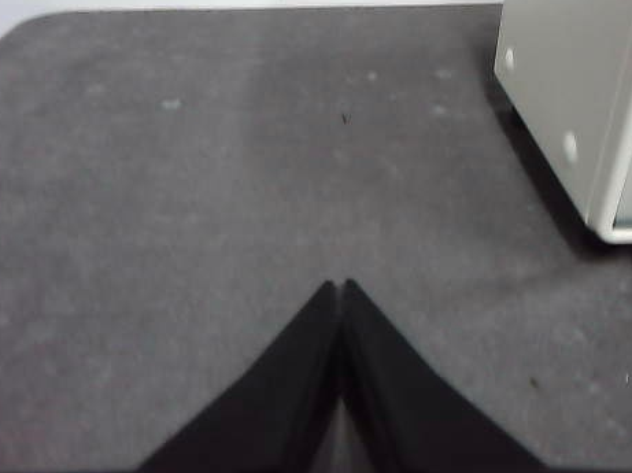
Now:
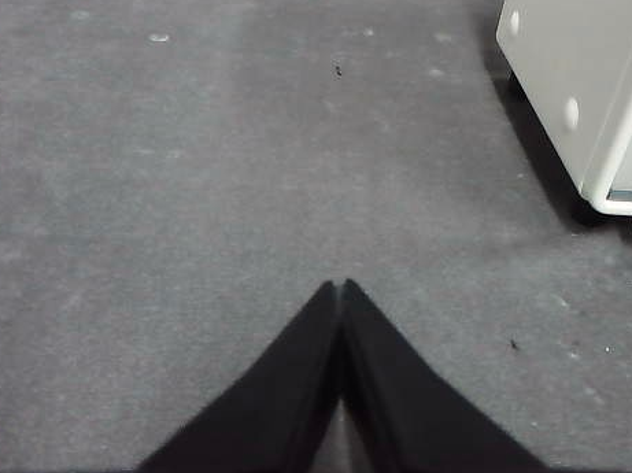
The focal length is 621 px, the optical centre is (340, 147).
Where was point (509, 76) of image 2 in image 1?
[510, 108]
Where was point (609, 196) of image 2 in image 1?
[614, 226]
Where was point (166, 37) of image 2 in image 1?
[177, 102]
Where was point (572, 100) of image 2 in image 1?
[569, 134]
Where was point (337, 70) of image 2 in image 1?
[344, 118]
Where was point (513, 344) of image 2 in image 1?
[533, 382]
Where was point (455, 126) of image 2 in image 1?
[462, 164]
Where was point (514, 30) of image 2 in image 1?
[510, 67]
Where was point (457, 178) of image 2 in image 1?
[467, 217]
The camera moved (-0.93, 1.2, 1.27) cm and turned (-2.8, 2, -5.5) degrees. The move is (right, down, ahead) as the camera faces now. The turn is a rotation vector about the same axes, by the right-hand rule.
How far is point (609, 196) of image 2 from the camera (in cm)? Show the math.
In image 1: (614, 226)
Lens distortion: small
With the camera's turn undone = (614, 226) rotated by (2.8, -2, 5.5) degrees = (580, 219)
Shift in x = 580 - 609 = -29 px
Pixels from centre = 580 - 340 = 240 px
Depth = (focal length * move right - pixels from centre * move ahead) / shift = (621 * (-0.93) - 240 * 1.27) / (-29) = (-577.53 - 304.8) / (-29) = -882.33 / (-29) = 30.4 cm
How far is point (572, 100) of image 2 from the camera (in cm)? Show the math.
In image 1: (569, 134)
Lens distortion: small
With the camera's turn undone = (569, 134) rotated by (2.8, -2, 5.5) degrees = (547, 125)
Shift in x = 547 - 572 = -25 px
Pixels from centre = 547 - 340 = 207 px
Depth = (focal length * move right - pixels from centre * move ahead) / shift = (621 * (-0.93) - 207 * 1.27) / (-25) = (-577.53 - 262.89) / (-25) = -840.42 / (-25) = 33.6 cm
